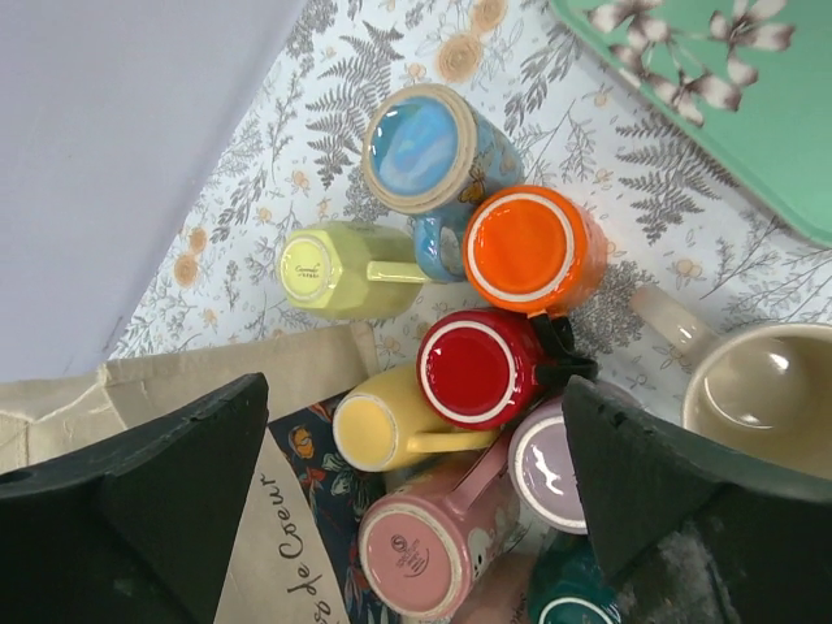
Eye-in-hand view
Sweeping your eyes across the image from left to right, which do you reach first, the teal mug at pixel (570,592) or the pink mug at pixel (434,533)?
the pink mug
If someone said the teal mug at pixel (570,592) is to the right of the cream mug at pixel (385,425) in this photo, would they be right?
yes
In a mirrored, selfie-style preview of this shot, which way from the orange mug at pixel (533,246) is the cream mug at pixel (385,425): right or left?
right
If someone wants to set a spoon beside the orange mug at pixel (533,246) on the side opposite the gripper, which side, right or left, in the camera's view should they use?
right
